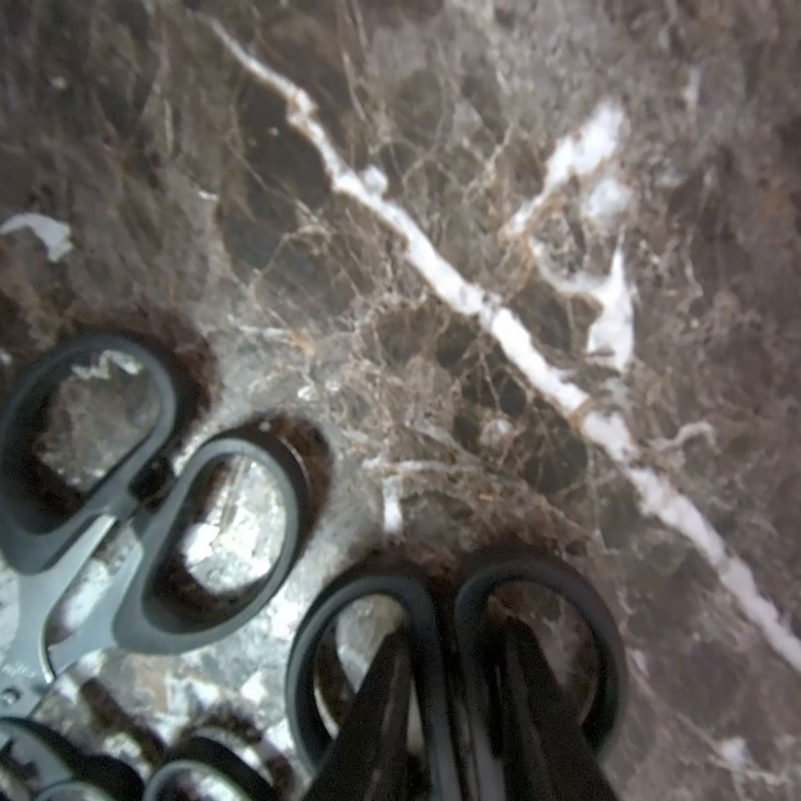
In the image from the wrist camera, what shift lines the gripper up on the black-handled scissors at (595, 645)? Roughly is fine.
3 centimetres to the right; 0 centimetres up
